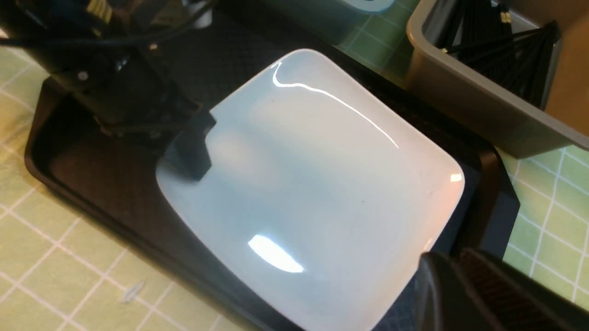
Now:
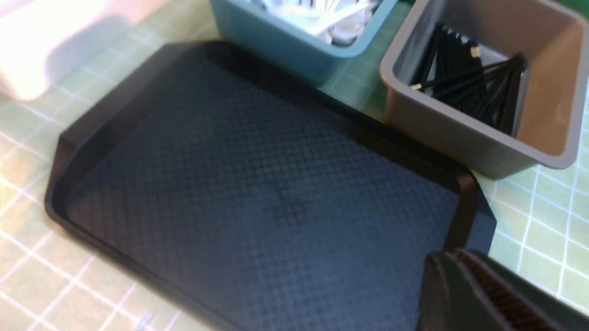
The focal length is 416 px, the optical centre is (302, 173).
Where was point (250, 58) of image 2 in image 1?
[259, 7]
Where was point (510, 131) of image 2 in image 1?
[538, 105]
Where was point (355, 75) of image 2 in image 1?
[373, 34]
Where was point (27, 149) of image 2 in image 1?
[7, 94]
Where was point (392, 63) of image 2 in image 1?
[421, 21]
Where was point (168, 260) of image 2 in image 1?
[161, 227]
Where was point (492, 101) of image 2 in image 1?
[521, 72]
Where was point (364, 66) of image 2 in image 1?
[385, 25]
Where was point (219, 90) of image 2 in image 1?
[223, 41]
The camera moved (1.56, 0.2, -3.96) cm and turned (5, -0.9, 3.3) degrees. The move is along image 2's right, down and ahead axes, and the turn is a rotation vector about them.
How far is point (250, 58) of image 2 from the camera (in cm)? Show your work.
In image 1: (259, 7)
Lens distortion: small
Corrected for the turn = (259, 7) rotated by (-5, 0.9, -3.3) degrees = (259, 50)
Disparity in x = 259 - 250 = 9 px, too small to triangulate
Depth ~ 52.3 cm
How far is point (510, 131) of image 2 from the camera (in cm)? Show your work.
In image 1: (538, 105)
Lens distortion: small
Corrected for the turn = (538, 105) rotated by (-5, 0.9, -3.3) degrees = (541, 128)
Disparity in x = 541 - 510 = 31 px
Pixels from centre = 541 - 302 = 239 px
Depth = (focal length * move right - pixels from centre * move ahead) / disparity = (416 * 1.56 - 239 * (-3.96)) / 31 = (648.96 - (-946.44)) / 31 = 1595.4 / 31 = 51.5 cm
